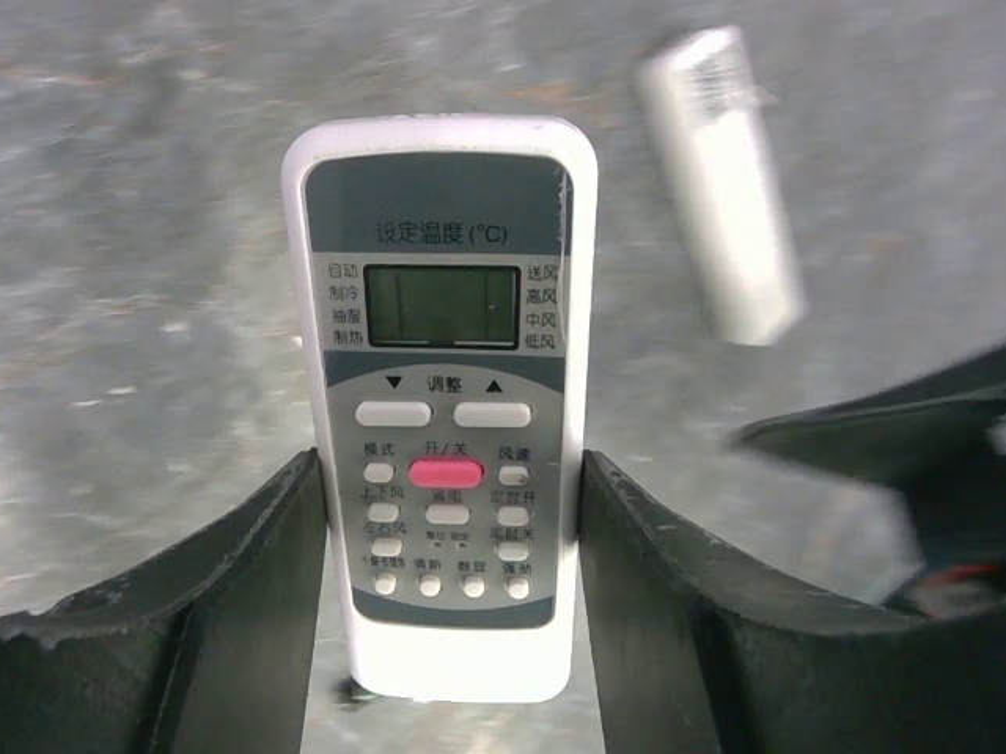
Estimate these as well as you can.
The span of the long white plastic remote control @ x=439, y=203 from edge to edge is 5 cm.
